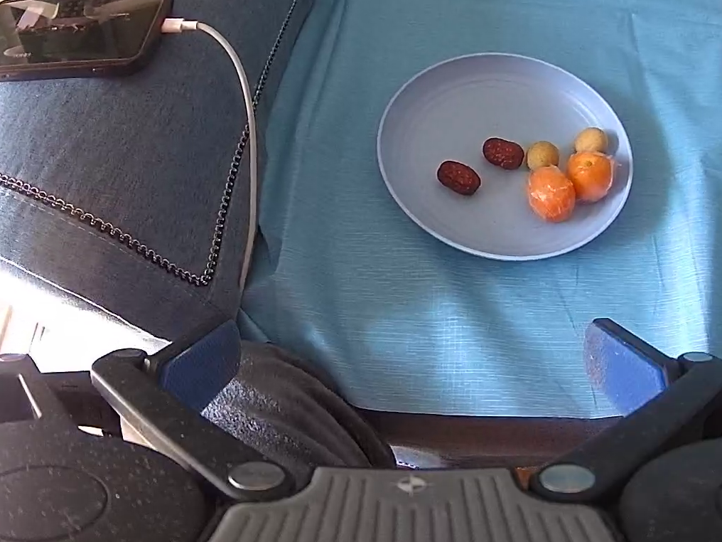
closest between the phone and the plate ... The phone.
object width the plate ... 19.8 cm.
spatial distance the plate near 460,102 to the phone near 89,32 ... 29.3 cm.
